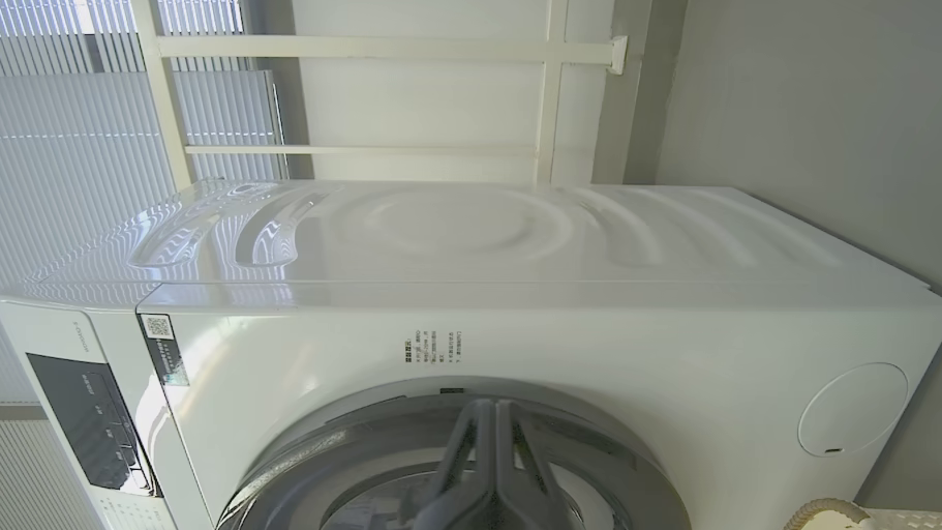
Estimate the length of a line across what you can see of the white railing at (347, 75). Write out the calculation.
Physical span ≈ 79.1 cm
Edges: (148, 75), (560, 75)
Apparent span = 560 − 148 = 412 px
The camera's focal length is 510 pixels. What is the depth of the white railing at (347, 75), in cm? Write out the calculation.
Depth = focal length × physical span ÷ apparent span = 510 × 79.1 ÷ 412 = 97.9 cm
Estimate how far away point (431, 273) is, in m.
0.40
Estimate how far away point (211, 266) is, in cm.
40.3
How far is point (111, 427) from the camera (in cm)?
40.7
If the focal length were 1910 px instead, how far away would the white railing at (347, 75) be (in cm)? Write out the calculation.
Depth = focal length × physical span ÷ apparent span = 1910 × 79.1 ÷ 412 = 366.7 cm
